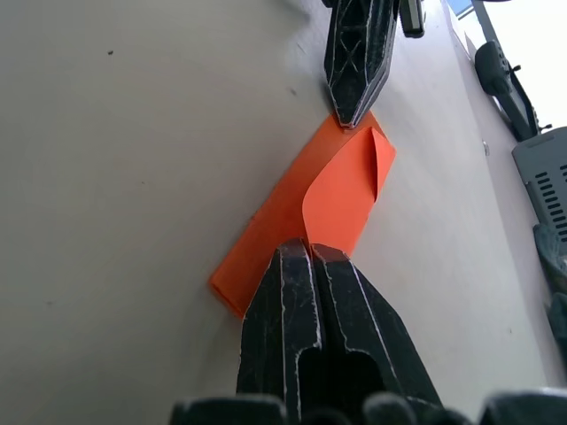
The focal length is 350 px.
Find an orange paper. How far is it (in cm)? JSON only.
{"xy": [322, 201], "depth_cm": 13.0}
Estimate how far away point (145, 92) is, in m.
0.10
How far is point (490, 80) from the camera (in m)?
0.51
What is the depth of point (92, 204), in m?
0.08
